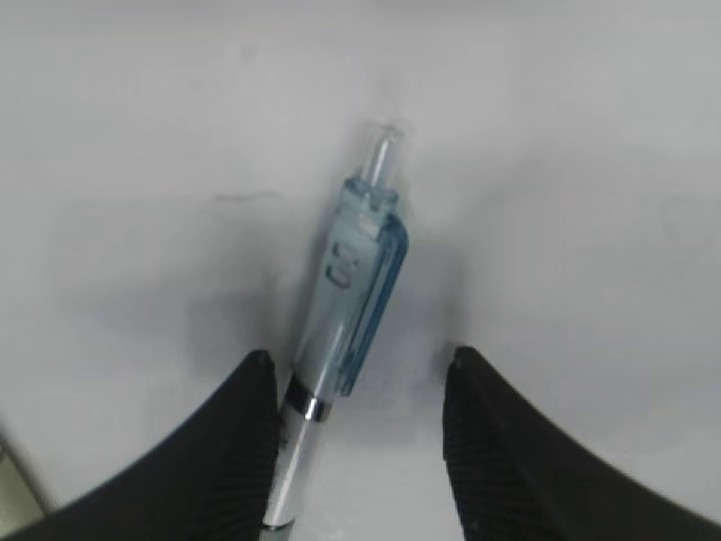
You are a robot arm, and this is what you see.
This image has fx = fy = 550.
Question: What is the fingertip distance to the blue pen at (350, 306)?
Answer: My estimate: 1.8 cm.

